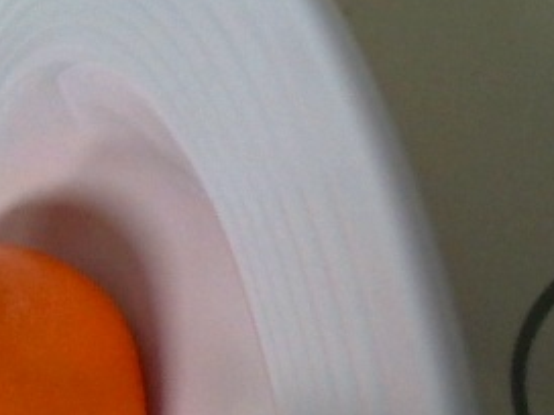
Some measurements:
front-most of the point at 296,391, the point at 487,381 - the point at 296,391
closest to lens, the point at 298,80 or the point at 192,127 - the point at 298,80
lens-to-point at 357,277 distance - 6.4 cm
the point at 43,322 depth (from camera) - 14.2 cm
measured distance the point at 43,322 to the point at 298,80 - 8.9 cm
